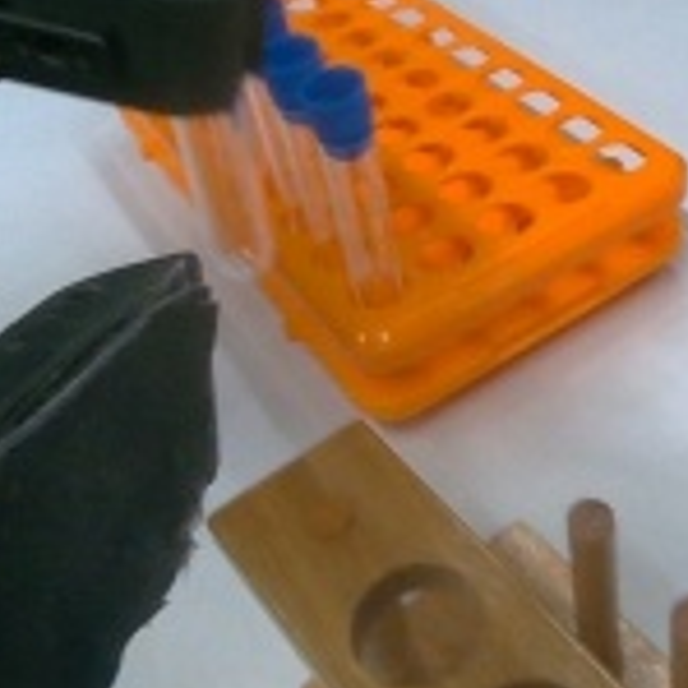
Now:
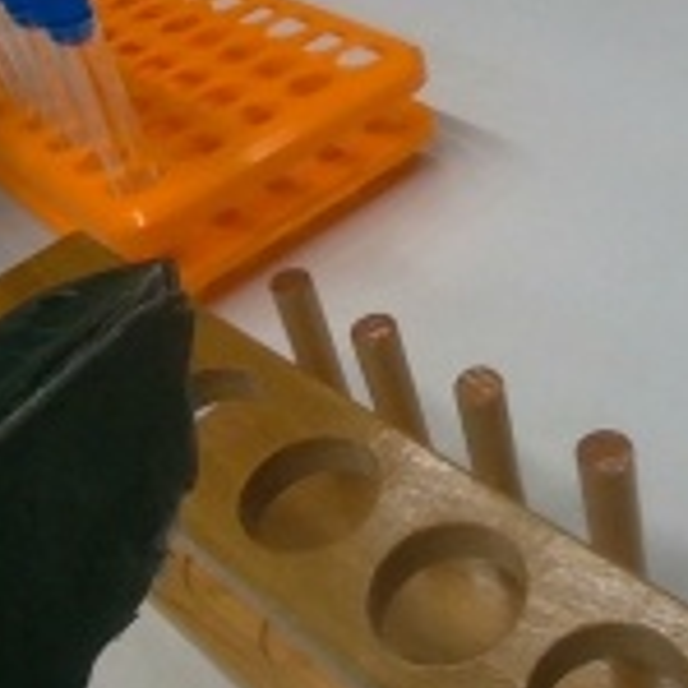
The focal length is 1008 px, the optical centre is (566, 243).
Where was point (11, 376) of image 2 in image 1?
on the gripper
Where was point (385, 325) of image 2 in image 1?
out of view
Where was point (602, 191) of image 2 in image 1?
out of view
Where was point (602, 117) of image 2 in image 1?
out of view
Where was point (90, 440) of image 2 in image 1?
on the gripper
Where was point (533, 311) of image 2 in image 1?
out of view
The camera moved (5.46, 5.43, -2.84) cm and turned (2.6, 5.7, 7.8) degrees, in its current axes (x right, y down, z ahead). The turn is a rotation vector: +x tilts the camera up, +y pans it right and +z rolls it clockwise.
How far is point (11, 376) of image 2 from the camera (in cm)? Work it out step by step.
Match in image 1: it moves with the camera, so can't triangulate
Depth by eye ~ 6.7 cm
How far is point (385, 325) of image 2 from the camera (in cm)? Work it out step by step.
Match in image 1: out of view, so can't triangulate
Depth by eye ~ 20.5 cm
